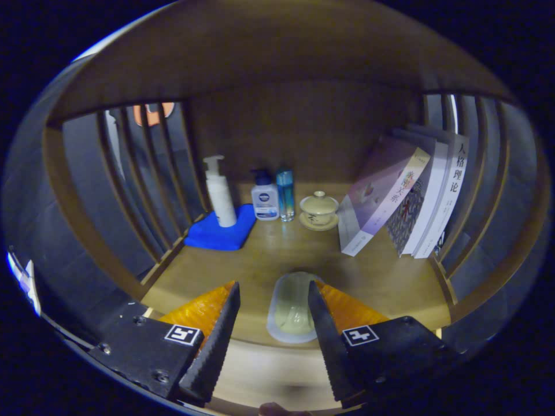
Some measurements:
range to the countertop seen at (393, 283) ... 23.4 cm.
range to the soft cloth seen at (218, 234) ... 37.1 cm.
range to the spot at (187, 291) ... 25.8 cm.
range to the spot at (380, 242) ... 32.9 cm.
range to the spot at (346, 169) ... 37.5 cm.
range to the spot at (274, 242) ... 37.0 cm.
